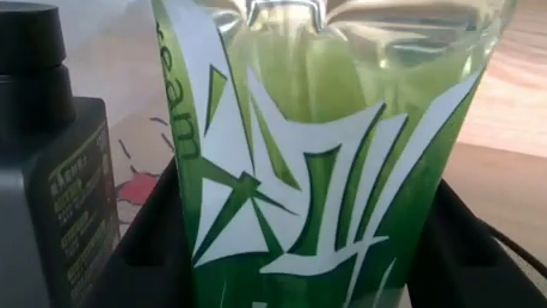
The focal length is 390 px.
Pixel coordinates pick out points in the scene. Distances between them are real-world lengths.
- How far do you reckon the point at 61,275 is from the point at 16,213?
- 0.026 m
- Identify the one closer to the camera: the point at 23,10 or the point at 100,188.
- The point at 23,10
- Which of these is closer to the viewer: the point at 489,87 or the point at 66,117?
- The point at 66,117
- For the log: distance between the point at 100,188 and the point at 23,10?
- 0.064 m
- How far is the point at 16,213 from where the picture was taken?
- 0.105 m
